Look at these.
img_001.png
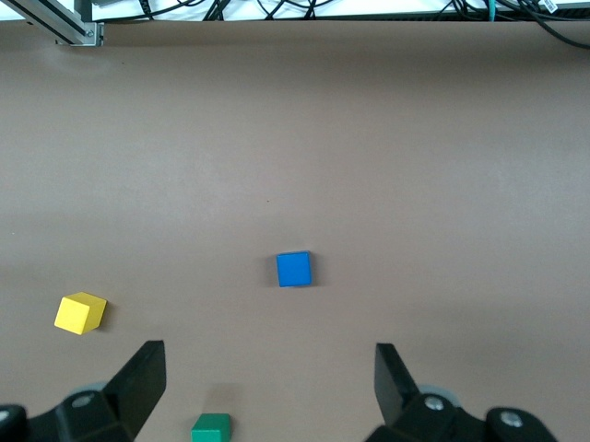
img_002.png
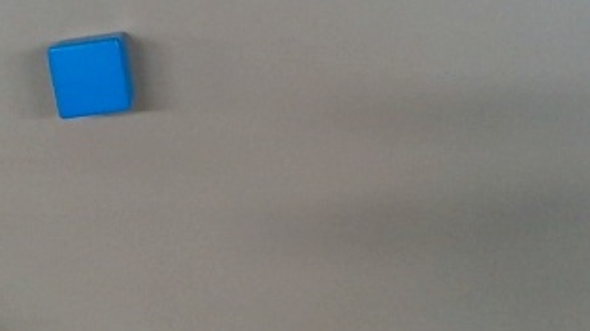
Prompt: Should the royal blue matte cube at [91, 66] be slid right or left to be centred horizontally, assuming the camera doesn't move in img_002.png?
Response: Right.

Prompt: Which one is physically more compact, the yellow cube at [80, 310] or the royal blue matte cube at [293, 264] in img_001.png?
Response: The royal blue matte cube.

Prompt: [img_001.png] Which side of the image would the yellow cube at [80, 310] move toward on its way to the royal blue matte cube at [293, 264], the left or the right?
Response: Right.

